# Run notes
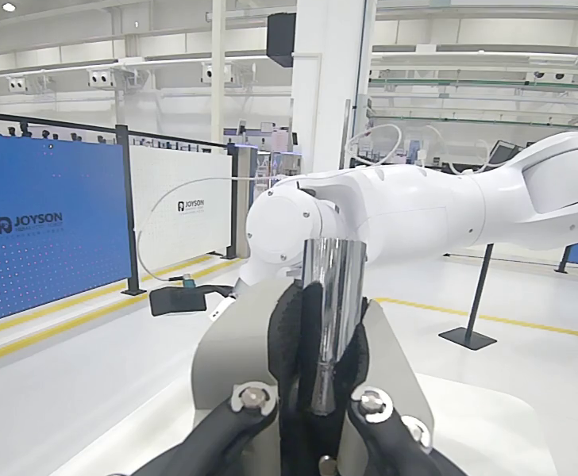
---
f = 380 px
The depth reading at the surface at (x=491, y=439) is 0.52 metres.
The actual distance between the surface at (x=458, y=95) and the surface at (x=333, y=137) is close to 2.44 metres.
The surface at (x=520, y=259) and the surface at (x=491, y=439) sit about 5.11 metres from each other.
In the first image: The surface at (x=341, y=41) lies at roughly 4.89 metres from the camera.
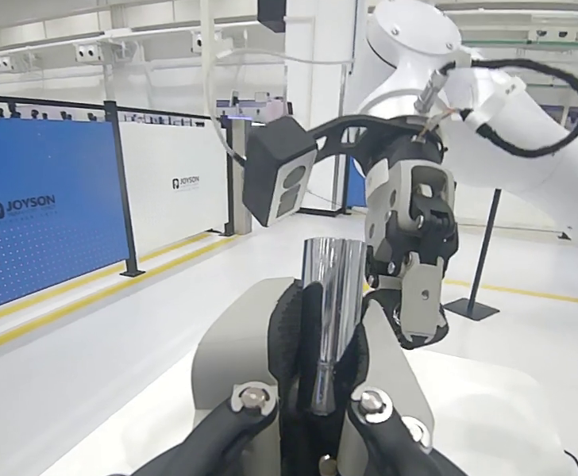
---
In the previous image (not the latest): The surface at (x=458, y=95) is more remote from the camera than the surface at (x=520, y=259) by 1.29 metres.
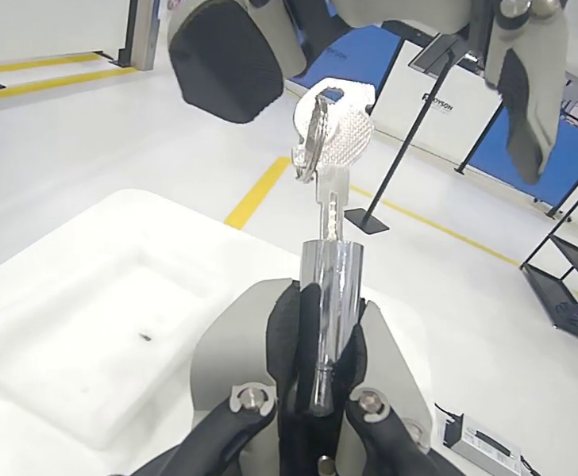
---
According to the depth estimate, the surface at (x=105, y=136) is 2.36 metres from the camera.
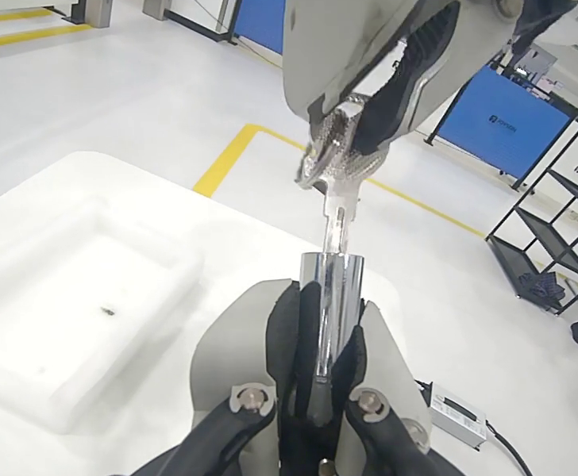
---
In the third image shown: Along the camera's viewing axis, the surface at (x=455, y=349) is 1.80 metres out.
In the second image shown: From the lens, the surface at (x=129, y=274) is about 2.88 metres away.
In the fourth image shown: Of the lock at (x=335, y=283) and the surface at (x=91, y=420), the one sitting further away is the surface at (x=91, y=420).
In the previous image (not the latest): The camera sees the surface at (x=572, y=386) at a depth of 1.88 metres.
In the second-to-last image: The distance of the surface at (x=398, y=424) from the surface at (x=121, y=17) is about 4.10 metres.
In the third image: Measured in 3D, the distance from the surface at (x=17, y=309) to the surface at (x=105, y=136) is 2.24 metres.
